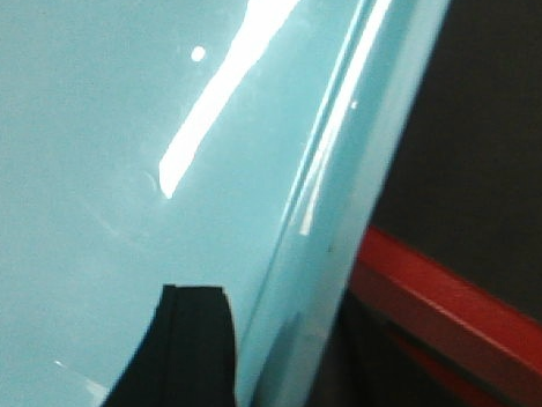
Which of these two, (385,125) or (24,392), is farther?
(24,392)

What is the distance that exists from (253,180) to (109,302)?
6.2 centimetres

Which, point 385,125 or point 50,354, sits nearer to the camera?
point 385,125

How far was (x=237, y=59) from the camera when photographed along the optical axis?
0.173 meters

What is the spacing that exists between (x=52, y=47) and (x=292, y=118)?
82 mm

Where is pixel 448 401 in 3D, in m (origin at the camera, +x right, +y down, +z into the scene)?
(0.023, 0.025, 0.076)

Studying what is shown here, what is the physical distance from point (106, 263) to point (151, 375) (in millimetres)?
111

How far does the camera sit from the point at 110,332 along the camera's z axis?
0.614 feet

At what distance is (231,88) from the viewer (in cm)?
17.4

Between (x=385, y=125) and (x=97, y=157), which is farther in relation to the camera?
(x=97, y=157)

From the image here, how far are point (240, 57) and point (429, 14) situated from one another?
77 millimetres

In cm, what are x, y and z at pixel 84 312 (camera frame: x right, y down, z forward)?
(-6.1, 3.6, 18.7)

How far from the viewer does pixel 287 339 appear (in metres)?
0.099

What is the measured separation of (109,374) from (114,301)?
0.025m

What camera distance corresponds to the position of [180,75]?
0.176 meters

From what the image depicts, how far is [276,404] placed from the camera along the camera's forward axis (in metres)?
0.082

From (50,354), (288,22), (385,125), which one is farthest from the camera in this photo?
(50,354)

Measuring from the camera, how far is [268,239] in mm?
179

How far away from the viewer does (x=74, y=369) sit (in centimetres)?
19.0

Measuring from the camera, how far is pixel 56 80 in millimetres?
182

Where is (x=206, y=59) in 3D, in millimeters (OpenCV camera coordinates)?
(-20, -45, 174)

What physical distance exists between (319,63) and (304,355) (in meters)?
0.106

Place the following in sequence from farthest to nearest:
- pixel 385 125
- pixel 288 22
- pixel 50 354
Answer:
pixel 50 354 > pixel 288 22 > pixel 385 125
